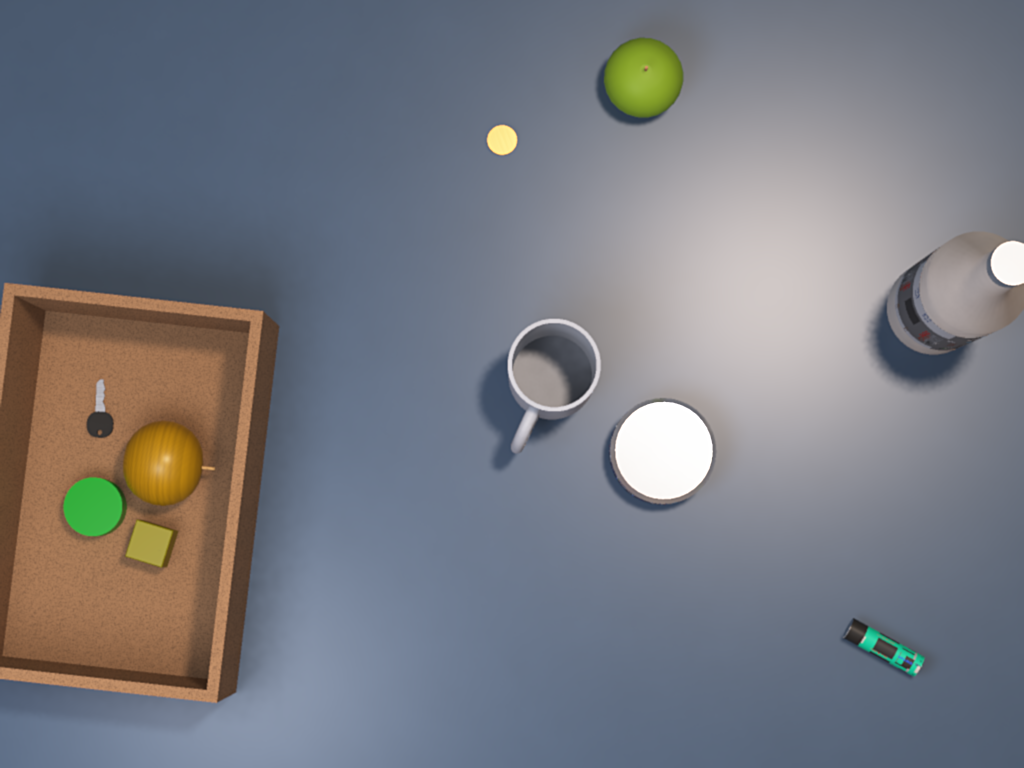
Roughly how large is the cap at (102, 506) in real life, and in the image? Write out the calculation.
True size ≈ 5.0 cm
Edges: (64, 506), (126, 506)
Size in pixels = 126 - 64 = 62 px
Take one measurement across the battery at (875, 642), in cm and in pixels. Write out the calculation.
True size ≈ 6.7 cm
Edges: (847, 627), (920, 667)
Size in pixels = √((920 - 847)² + (667 - 627)²) = 83 px
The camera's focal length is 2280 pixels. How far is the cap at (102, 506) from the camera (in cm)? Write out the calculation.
Depth = focal length × true size / size in pixels = 2280 × 5.0 / 62 = 183.9 cm
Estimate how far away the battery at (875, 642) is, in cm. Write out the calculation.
Depth = focal length × true size / size in pixels = 2280 × 6.7 / 83 = 184.0 cm
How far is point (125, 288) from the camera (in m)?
1.869
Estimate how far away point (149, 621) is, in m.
1.847
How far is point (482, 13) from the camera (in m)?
1.884
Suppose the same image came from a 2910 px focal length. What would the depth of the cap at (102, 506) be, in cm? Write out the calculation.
Depth = focal length × true size / size in pixels = 2910 × 5.0 / 62 = 234.7 cm
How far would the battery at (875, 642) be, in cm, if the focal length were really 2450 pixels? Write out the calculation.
Depth = focal length × true size / size in pixels = 2450 × 6.7 / 83 = 197.8 cm
